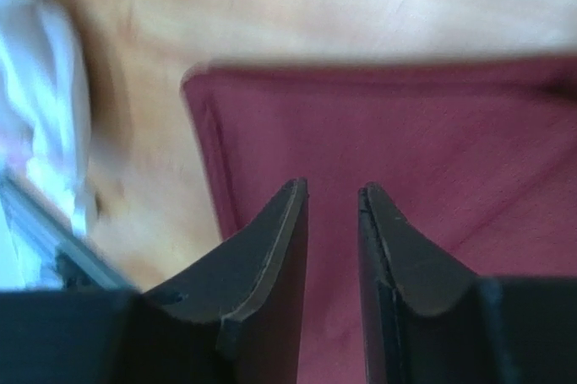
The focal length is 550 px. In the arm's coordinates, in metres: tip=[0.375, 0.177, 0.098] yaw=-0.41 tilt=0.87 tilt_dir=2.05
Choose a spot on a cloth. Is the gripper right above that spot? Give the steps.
Cloth: at (513, 148)
Going straight down, the gripper lands at: (481, 110)
Offset right in the image ≈ 0.015 m
Offset up in the image ≈ -0.011 m
Image right, in the arm's axes = (cos(yaw), sin(yaw)) = (cos(-0.41), sin(-0.41)) = (0.917, -0.399)
Image up, in the arm's axes = (-sin(yaw), cos(yaw)) = (0.399, 0.917)
Move = offset right · image right + offset up · image up = 0.015 · (0.917, -0.399) + (-0.011) · (0.399, 0.917) = (0.009, -0.016) m
Target = tip + move = (0.375, 0.177) + (0.009, -0.016) = (0.384, 0.161) m
Distance to move = √(0.009² + (-0.016)²) = 0.018 m
Lined up (within 0.02 m)? 0.018 < 0.02, so yes
